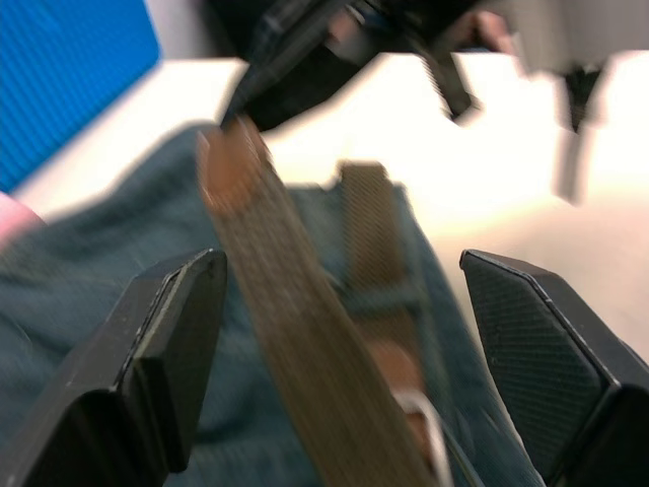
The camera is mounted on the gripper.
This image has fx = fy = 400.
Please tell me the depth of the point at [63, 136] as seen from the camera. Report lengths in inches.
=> about 18.1 inches
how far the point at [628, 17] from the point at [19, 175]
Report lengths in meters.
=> about 0.506 meters
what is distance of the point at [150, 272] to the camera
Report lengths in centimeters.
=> about 7.5 centimeters
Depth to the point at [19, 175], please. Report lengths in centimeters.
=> about 41.4 centimeters
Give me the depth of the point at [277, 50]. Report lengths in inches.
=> about 5.4 inches
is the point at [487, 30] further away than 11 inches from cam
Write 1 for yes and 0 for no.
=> 0
